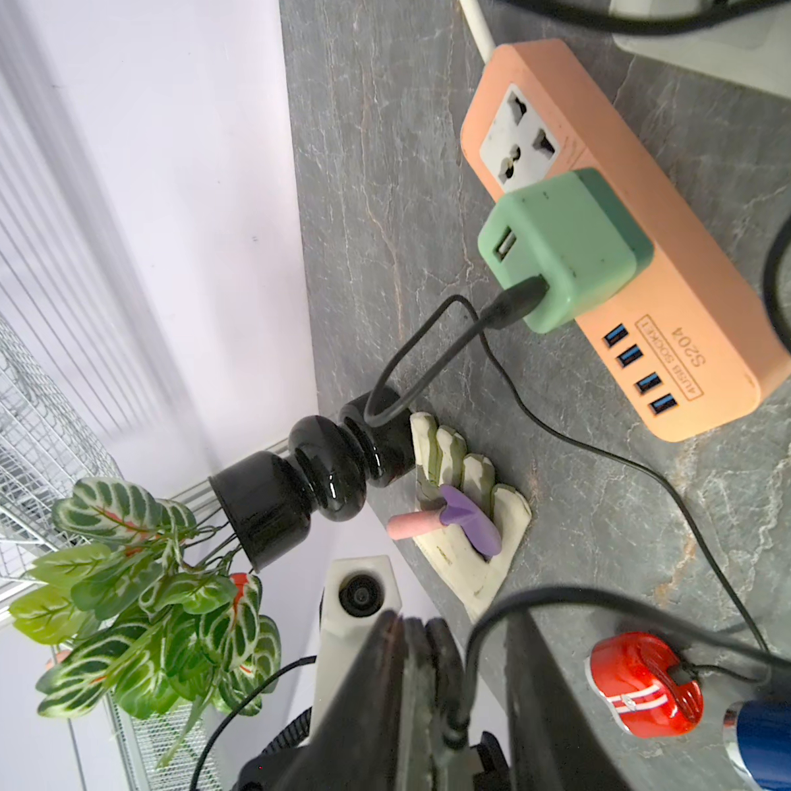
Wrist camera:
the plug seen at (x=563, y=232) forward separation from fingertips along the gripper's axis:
8 centimeters
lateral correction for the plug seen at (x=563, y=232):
Right
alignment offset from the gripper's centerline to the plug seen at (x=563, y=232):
3 centimeters right and 7 centimeters up
